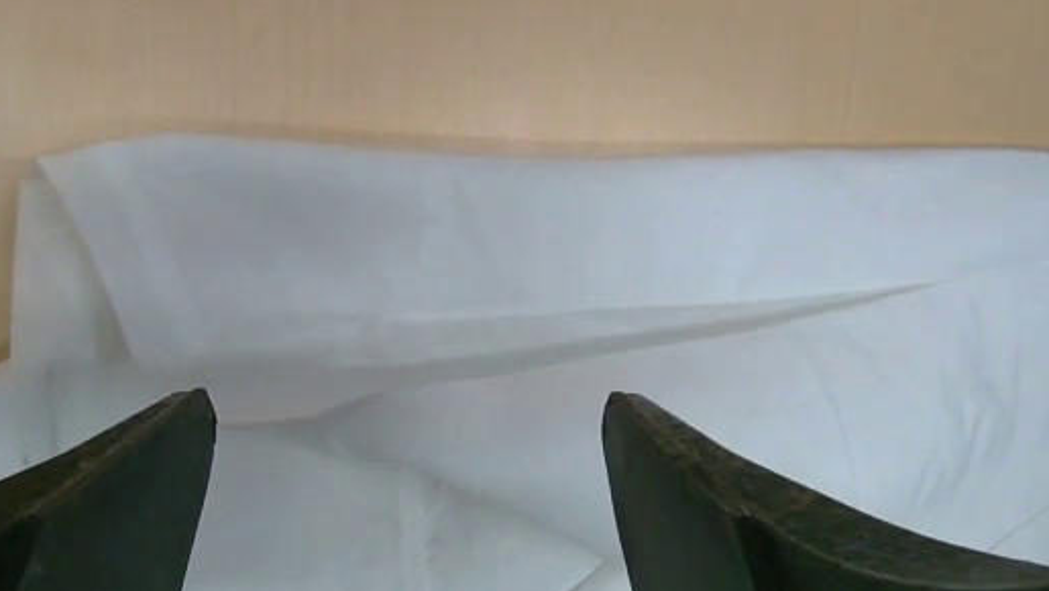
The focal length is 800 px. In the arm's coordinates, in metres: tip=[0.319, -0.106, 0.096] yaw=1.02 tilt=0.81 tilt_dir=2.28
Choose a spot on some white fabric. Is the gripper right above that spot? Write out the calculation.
White fabric: at (412, 331)
Spot straight below the gripper: (330, 345)
Gap right in the picture ≈ 0.024 m
Gap up in the picture ≈ 0.003 m
Picture right, in the arm's axes = (cos(yaw), sin(yaw)) = (cos(1.02), sin(1.02)) = (0.523, 0.852)
Picture up, in the arm's axes = (-sin(yaw), cos(yaw)) = (-0.852, 0.523)
Move = gap right × picture right + gap up × picture up = 0.024 × (0.523, 0.852) + 0.003 × (-0.852, 0.523) = (0.010, 0.022) m
Target = tip + move = (0.319, -0.106) + (0.010, 0.022) = (0.329, -0.084) m
Length of the move = √(0.010² + 0.022²) = 0.024 m
Lined up (within 0.02 m)? 0.024 ≥ 0.02, so no
